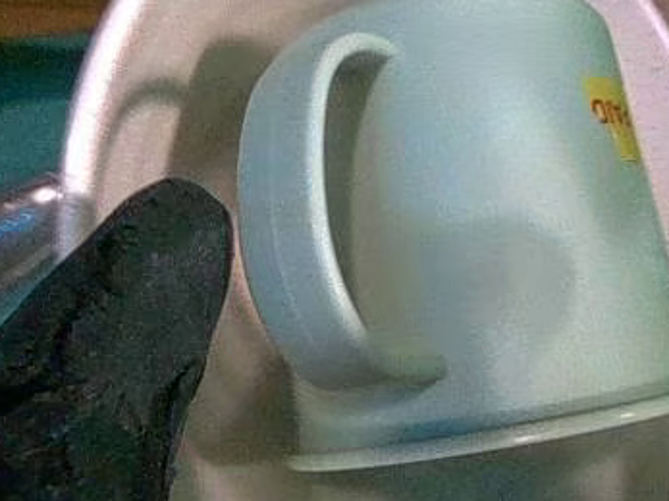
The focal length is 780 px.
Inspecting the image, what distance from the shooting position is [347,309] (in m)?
0.107

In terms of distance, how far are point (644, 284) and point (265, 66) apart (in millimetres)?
79

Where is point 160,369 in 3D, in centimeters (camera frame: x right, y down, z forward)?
(-1.7, 1.2, 8.3)

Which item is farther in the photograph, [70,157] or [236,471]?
[236,471]

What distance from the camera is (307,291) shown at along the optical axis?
0.107 meters

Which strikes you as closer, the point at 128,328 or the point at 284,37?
the point at 128,328

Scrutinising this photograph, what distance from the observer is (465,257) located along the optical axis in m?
0.113

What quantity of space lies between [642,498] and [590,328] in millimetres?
65

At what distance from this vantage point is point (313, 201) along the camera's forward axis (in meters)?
0.106

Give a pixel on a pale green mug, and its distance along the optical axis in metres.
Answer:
[473, 207], 0.114 metres

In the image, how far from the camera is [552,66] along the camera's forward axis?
0.399 feet

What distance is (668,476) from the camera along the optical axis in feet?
0.534

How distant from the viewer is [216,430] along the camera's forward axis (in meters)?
0.141

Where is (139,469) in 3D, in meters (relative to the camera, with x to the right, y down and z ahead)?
(-0.018, 0.020, 0.078)

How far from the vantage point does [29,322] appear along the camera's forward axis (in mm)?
71

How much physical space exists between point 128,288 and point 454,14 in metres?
0.069

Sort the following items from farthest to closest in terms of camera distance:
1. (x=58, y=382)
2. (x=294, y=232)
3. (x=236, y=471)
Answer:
1. (x=236, y=471)
2. (x=294, y=232)
3. (x=58, y=382)

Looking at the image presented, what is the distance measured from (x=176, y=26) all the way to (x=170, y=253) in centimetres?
5.0
